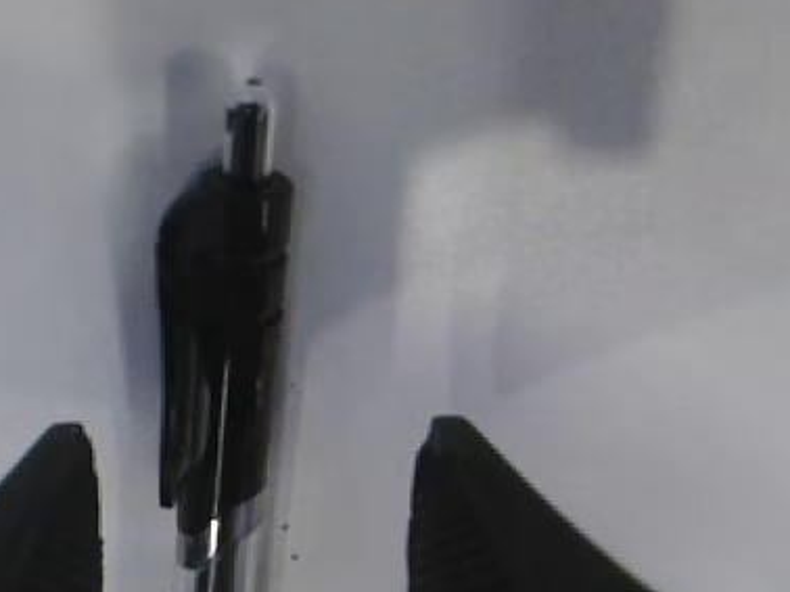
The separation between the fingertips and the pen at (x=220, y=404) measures 0.3 inches.
